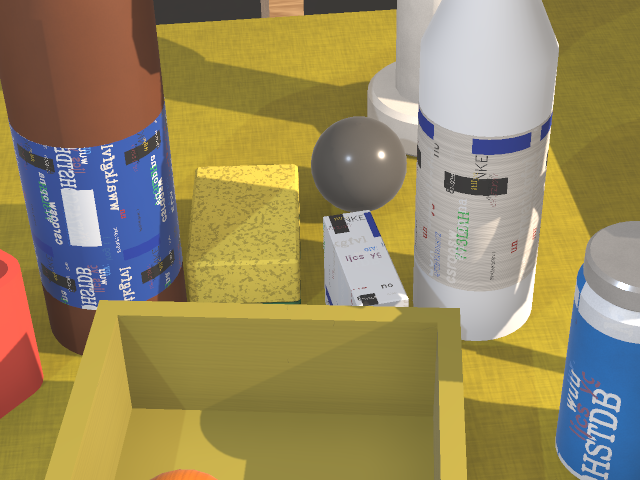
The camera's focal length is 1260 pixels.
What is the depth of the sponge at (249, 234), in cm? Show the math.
True span ≈ 7.0 cm
Endpoints: (189, 234), (299, 234)
Span in pixels = 299 − 189 = 110 px
Distance from the camera = focal length × true span ÷ span in pixels = 1260 × 7.0 ÷ 110 = 80.2 cm
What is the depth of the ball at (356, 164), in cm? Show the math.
True span ≈ 6.5 cm
Endpoints: (311, 164), (406, 164)
Span in pixels = 406 − 311 = 95 px
Distance from the camera = focal length × true span ÷ span in pixels = 1260 × 6.5 ÷ 95 = 86.2 cm
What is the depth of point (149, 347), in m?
0.706
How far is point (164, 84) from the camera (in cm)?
103.5
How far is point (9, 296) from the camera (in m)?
0.704
